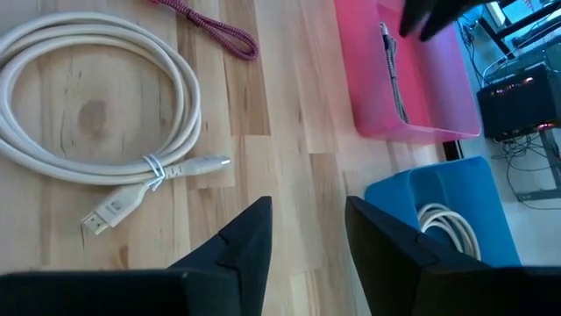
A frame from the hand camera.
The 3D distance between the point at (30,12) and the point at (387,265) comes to 0.288 m.
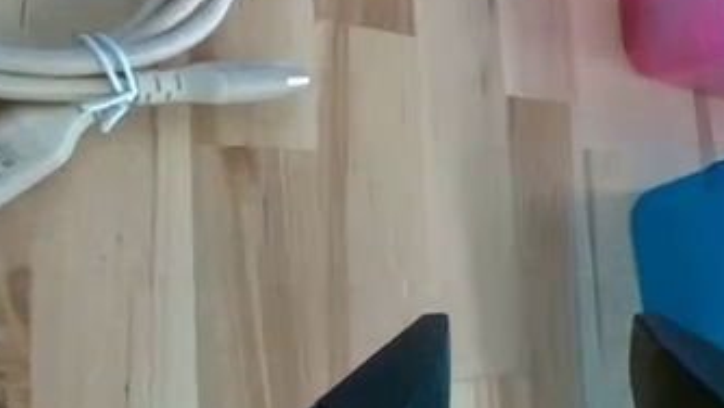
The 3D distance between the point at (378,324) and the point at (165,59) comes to 0.114 m.
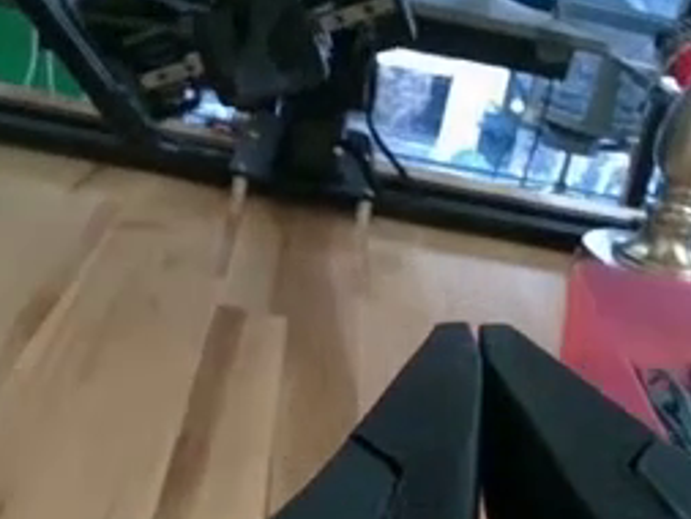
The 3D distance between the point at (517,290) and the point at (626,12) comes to 2.886 m.
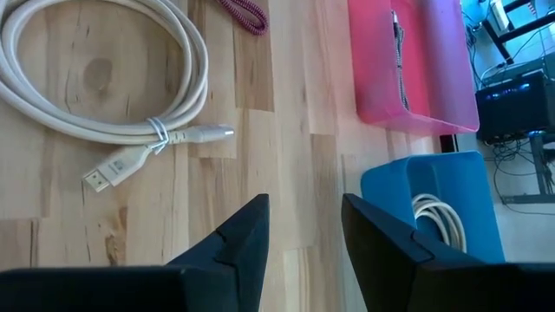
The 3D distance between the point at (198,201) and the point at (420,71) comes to 0.417 m.
